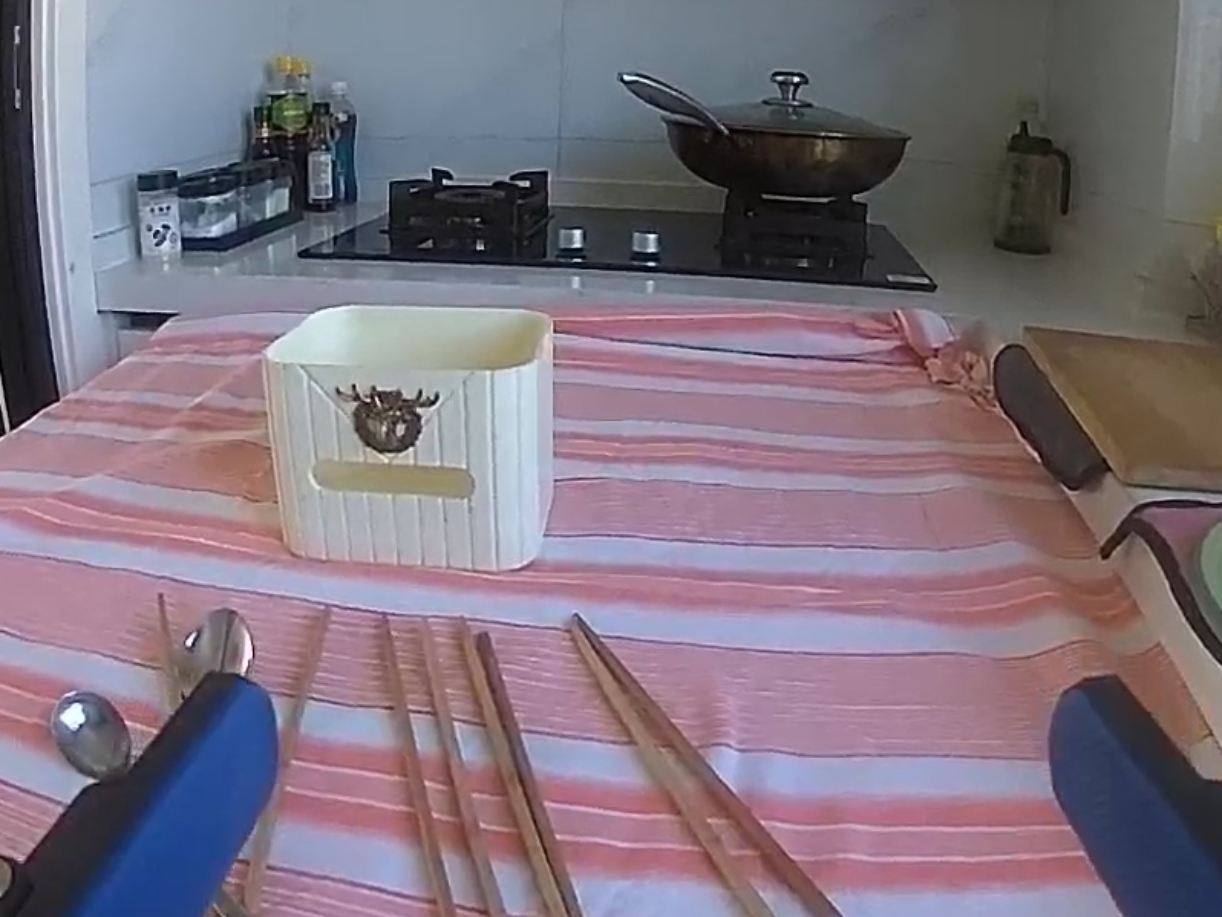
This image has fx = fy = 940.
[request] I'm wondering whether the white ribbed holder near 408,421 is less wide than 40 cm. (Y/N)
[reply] Y
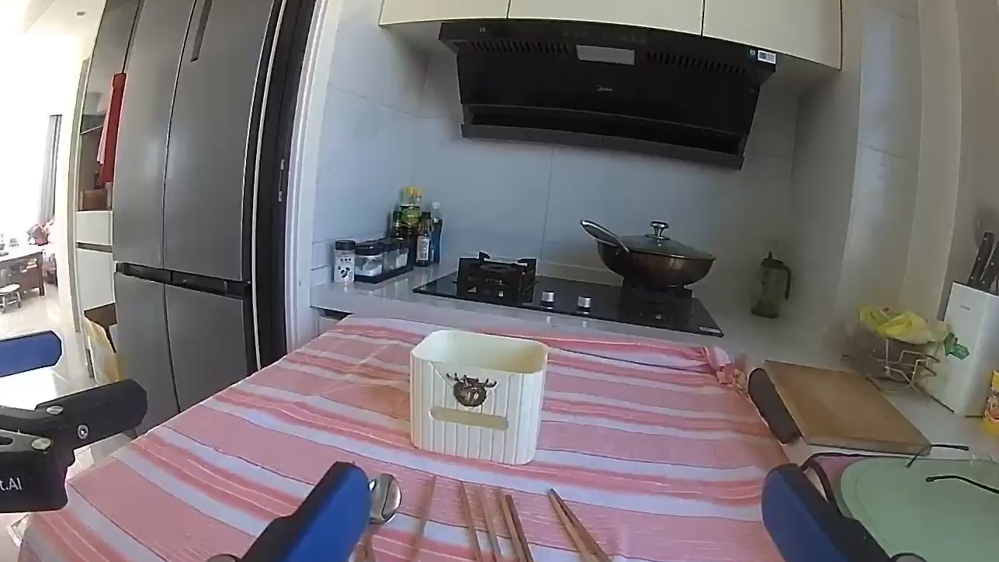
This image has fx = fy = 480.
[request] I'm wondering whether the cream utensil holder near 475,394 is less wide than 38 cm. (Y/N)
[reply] Y
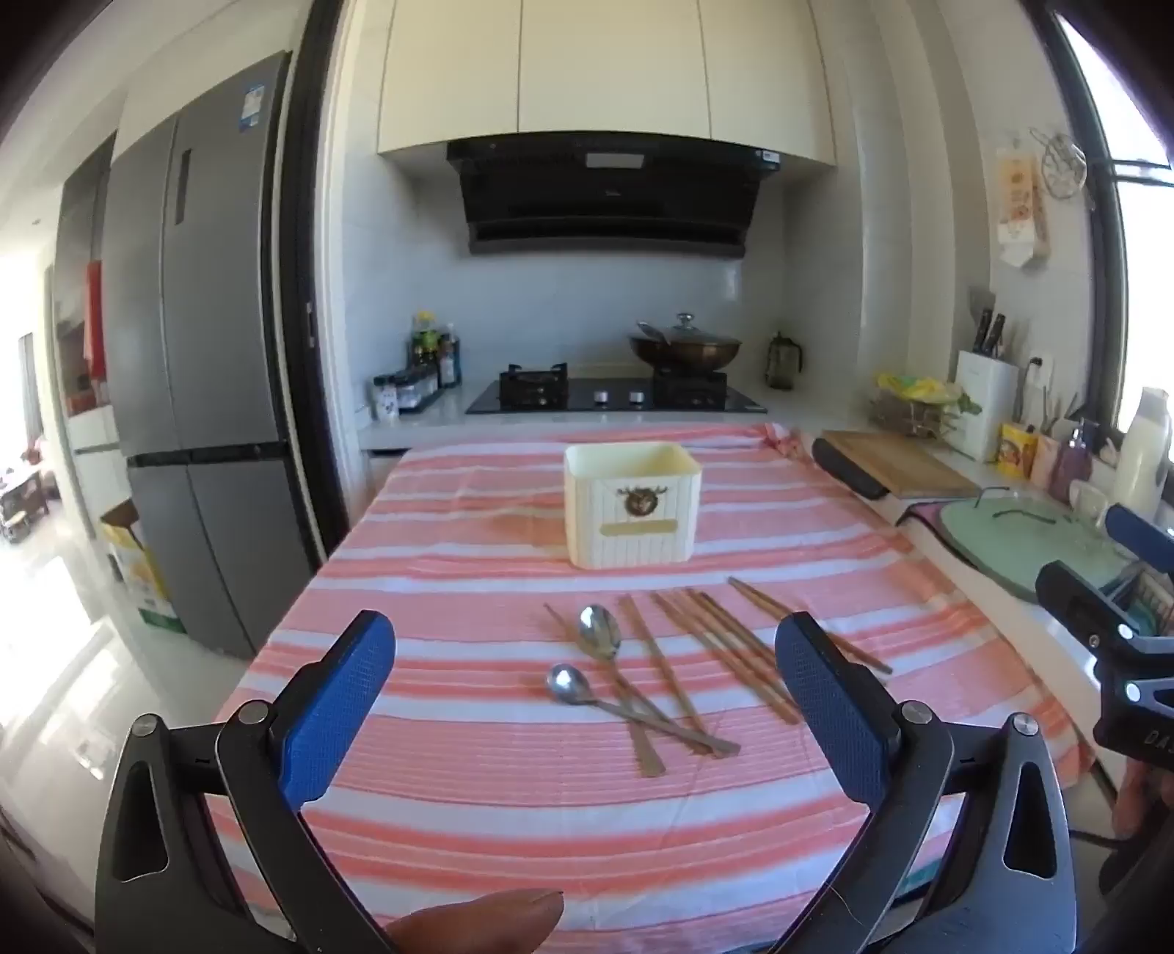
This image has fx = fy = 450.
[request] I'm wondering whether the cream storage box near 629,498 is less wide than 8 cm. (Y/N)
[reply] N
